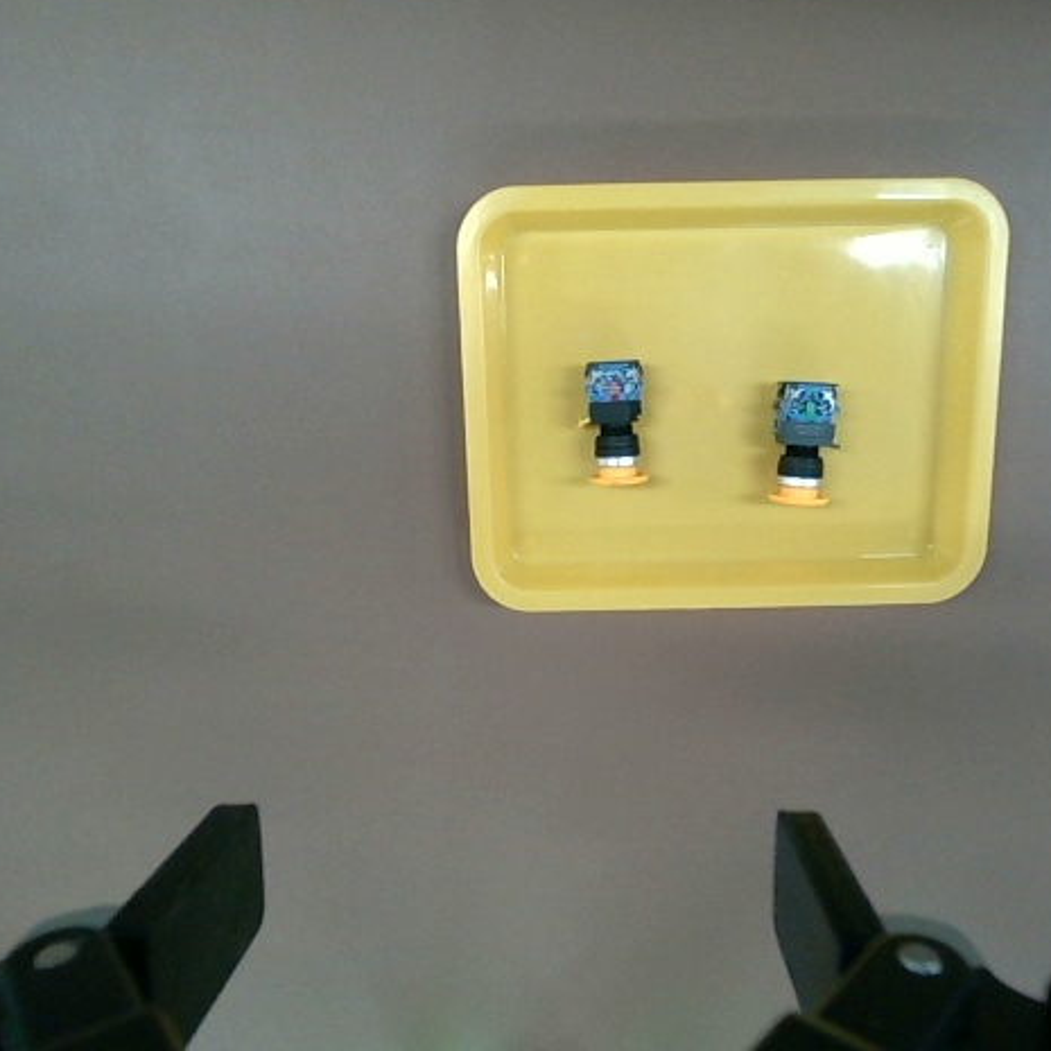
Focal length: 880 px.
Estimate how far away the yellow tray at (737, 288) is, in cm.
55.6
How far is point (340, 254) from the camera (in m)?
0.552
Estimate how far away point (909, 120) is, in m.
0.535
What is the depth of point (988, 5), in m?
0.522
